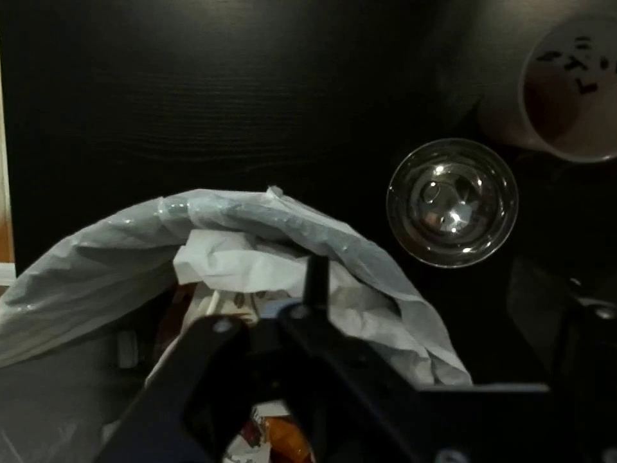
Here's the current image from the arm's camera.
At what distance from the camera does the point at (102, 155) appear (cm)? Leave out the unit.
51.1

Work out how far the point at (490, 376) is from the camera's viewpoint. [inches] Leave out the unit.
20.0

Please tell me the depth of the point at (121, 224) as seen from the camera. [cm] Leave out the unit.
23.4

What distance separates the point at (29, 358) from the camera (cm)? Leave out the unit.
28.3

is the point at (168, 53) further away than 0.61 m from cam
Nope

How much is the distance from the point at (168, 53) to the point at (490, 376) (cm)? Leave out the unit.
48.4

